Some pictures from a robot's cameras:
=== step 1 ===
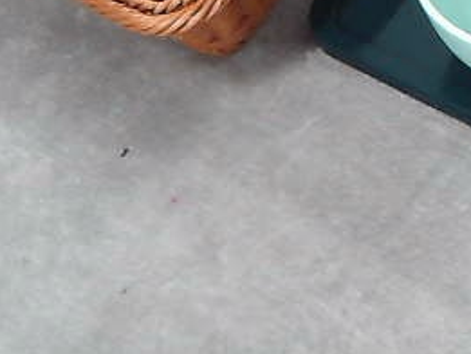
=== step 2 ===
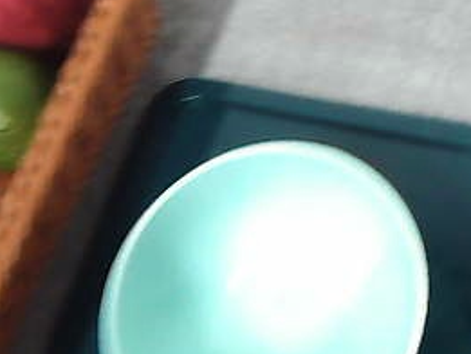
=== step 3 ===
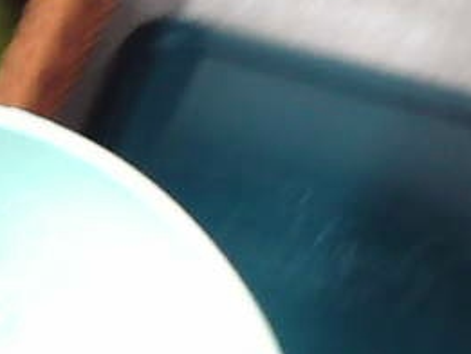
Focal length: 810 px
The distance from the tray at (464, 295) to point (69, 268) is 18.4 centimeters.
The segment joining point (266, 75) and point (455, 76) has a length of 8.1 centimeters.
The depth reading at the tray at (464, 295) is 30.1 centimeters.
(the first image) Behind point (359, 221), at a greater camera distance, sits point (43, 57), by 12.1 centimeters.
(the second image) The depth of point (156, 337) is 31.5 centimeters.
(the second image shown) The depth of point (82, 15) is 39.9 centimeters.
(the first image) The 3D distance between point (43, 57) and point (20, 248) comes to 12.0 centimeters.
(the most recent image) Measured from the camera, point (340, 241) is 32.3 centimeters away.
